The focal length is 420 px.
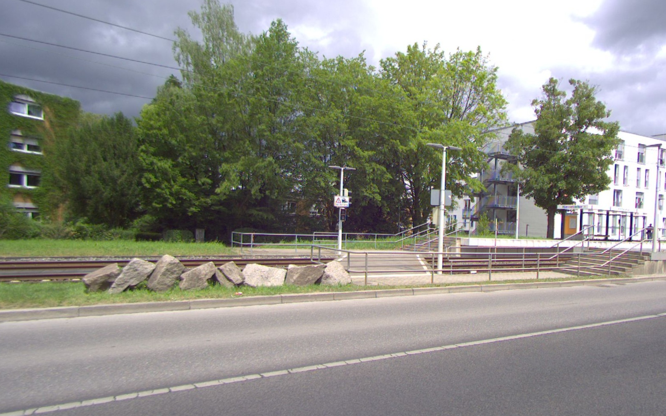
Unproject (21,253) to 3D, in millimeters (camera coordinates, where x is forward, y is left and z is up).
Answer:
(15057, 10702, -1545)

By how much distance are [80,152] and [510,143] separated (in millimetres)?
32361

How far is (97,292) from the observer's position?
7.35m

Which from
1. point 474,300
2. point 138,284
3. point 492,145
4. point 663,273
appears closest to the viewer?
point 138,284

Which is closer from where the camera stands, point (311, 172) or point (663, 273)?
point (663, 273)

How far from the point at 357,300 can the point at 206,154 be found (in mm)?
24669

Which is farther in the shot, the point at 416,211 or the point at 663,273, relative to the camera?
the point at 416,211

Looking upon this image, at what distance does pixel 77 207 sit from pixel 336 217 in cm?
1990

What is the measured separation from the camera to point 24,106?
34003 millimetres

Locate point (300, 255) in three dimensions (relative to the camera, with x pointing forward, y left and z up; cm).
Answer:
(1854, 143, -202)

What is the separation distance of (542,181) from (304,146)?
1876cm

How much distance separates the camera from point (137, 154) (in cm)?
2755

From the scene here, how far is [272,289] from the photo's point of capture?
8.41 metres

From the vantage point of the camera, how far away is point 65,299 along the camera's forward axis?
6.96 meters

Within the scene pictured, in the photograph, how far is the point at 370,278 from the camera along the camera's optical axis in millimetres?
11050

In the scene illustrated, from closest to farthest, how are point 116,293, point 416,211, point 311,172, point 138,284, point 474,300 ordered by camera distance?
1. point 116,293
2. point 138,284
3. point 474,300
4. point 311,172
5. point 416,211

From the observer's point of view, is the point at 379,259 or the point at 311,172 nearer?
the point at 379,259

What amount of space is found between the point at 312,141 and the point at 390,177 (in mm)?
8043

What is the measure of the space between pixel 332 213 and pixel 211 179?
1077 centimetres

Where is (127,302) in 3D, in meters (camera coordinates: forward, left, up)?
(7.06, 3.38, -1.51)

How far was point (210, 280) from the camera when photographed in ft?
28.1

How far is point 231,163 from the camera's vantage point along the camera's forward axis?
2898cm

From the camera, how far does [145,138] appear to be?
30.7 m
